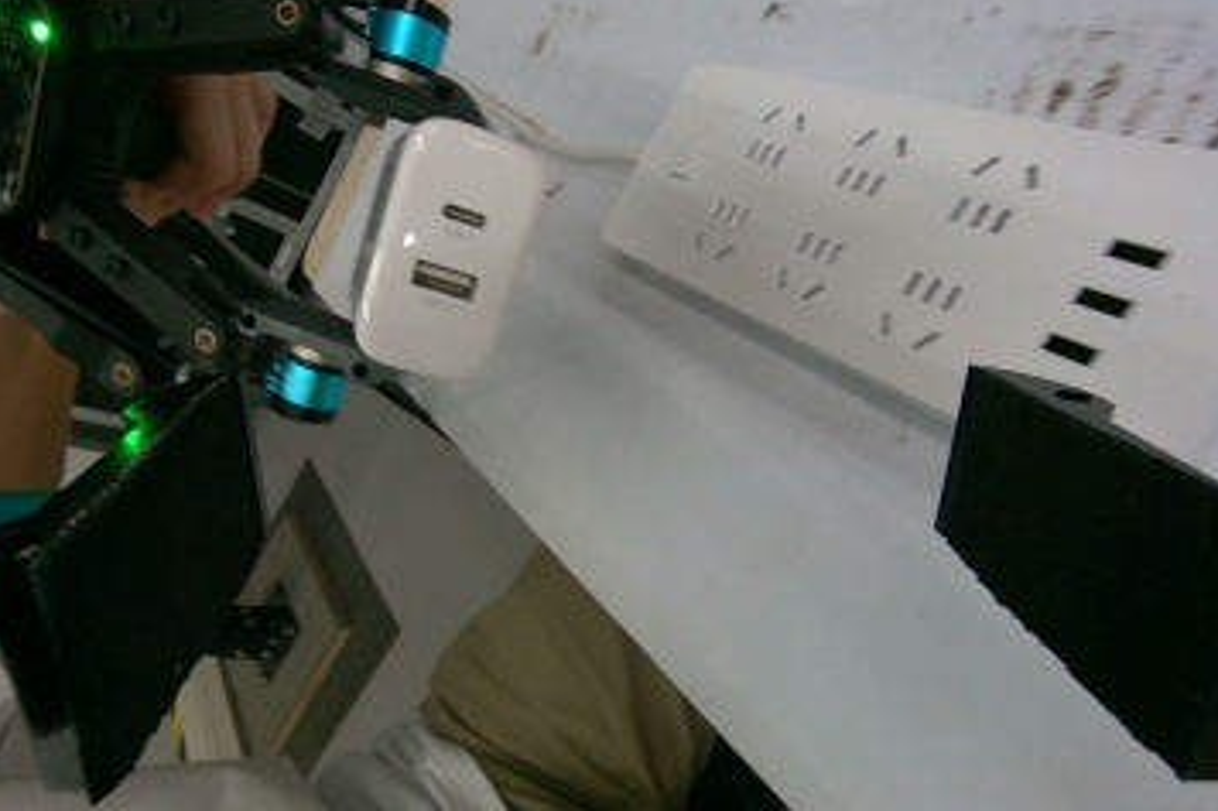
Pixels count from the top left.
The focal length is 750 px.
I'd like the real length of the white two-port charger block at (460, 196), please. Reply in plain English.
It measures roughly 4.7 cm.
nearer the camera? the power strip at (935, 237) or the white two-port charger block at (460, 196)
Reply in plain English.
It's the white two-port charger block.
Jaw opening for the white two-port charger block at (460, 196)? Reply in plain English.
It measures about 2.9 cm.
